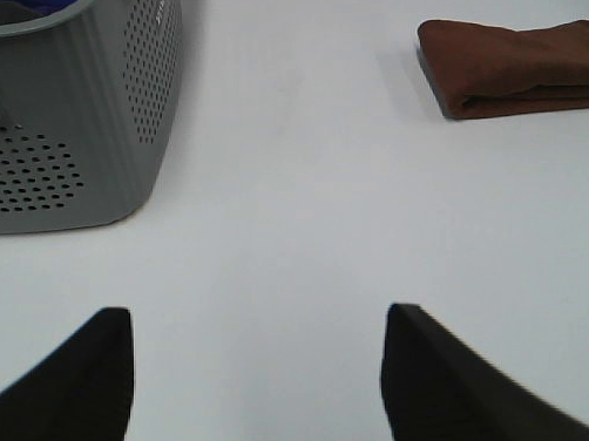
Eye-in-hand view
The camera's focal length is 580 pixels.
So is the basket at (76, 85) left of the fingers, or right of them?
left
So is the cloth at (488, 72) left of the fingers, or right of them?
right
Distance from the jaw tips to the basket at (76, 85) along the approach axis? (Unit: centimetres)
Around 26 centimetres to go.
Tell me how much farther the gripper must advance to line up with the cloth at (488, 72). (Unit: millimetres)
Estimated 392 millimetres.
